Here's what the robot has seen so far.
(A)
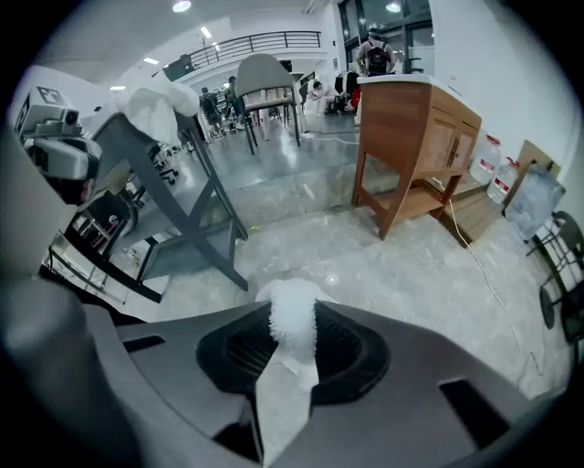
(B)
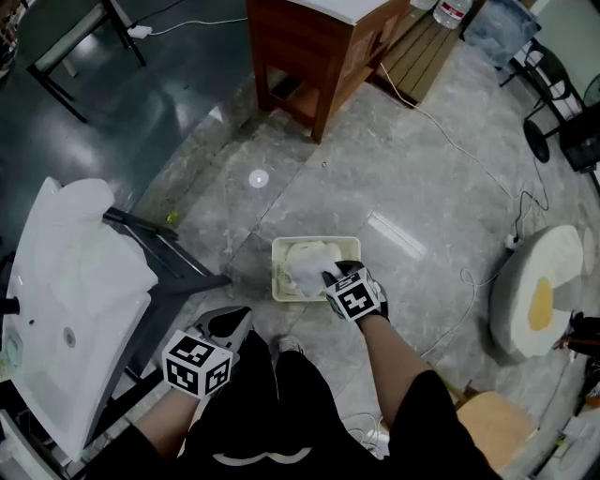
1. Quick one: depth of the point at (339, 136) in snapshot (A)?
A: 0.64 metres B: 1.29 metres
B: 1.29 metres
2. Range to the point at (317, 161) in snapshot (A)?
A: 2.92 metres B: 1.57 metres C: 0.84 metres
C: 0.84 metres
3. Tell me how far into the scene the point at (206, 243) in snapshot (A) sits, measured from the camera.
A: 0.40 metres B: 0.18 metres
A: 0.40 metres
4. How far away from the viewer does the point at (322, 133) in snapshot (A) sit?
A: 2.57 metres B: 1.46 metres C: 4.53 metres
B: 1.46 metres
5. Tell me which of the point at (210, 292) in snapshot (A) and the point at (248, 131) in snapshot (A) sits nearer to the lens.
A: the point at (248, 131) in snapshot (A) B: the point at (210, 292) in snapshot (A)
B: the point at (210, 292) in snapshot (A)
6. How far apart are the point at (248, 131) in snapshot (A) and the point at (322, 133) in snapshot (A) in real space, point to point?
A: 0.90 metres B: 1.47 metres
A: 0.90 metres
